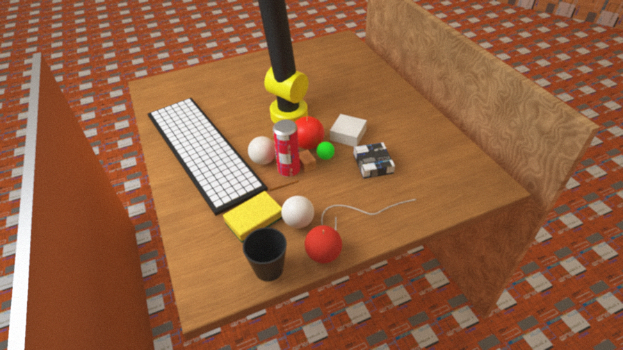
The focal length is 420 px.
- What's the 3D distance the ball near (325, 151) to the box near (373, 160)?
- Approx. 11.4 cm
- What's the 3D distance pixel (277, 260) to the keyboard near (206, 156)?
- Approx. 39.3 cm
- What's the 3D distance the can near (286, 147) to pixel (424, 283)?
- Approx. 85.8 cm
- What's the 3D distance pixel (192, 145) to pixel (129, 331)?
- Approx. 53.5 cm
- What's the 3D distance pixel (448, 156) to pixel (217, 135)?
- Approx. 57.5 cm
- distance from camera to the can near (286, 147)?
- Approx. 90.7 cm
- So is the keyboard near (206, 156) further from the camera than 50 cm, would you say? Answer yes or no.
- Yes
- what is distance of the ball near (325, 151) to the camera
- Approx. 98.5 cm
